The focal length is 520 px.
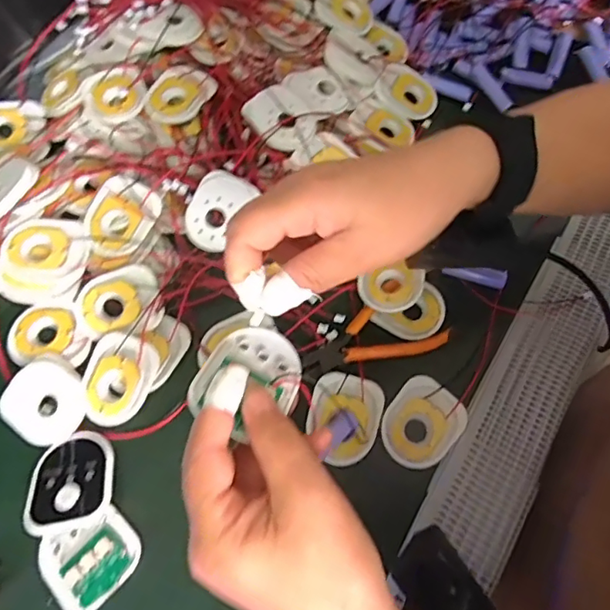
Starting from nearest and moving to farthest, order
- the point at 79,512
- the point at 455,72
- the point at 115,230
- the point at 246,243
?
the point at 246,243 → the point at 79,512 → the point at 115,230 → the point at 455,72

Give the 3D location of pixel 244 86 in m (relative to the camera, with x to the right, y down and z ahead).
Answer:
(-0.049, -0.182, 0.420)

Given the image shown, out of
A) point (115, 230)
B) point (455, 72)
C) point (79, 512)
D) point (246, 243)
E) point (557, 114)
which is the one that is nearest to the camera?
point (246, 243)

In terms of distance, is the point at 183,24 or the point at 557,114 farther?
the point at 183,24

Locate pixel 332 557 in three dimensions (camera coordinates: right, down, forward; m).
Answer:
(0.013, 0.099, 0.222)

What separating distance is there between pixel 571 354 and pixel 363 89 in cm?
27.9

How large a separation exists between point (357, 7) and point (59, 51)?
0.914 feet

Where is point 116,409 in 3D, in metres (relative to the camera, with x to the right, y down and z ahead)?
(-0.125, 0.068, 0.380)

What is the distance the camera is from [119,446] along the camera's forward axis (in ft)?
1.24

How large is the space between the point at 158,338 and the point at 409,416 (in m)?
0.19

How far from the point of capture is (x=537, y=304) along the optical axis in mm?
385

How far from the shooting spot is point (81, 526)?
35.4 centimetres

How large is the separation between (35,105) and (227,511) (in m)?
0.41

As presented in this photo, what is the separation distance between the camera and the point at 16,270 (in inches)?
15.66

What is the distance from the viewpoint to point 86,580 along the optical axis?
34.8 centimetres

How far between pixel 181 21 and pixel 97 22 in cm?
7.2

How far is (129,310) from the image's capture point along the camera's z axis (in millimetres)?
393

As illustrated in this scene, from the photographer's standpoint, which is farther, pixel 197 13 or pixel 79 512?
pixel 197 13

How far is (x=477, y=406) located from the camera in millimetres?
369

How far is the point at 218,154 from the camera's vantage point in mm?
401

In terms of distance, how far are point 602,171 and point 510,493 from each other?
0.713 feet

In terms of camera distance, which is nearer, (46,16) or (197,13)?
(197,13)

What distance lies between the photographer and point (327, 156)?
411 millimetres
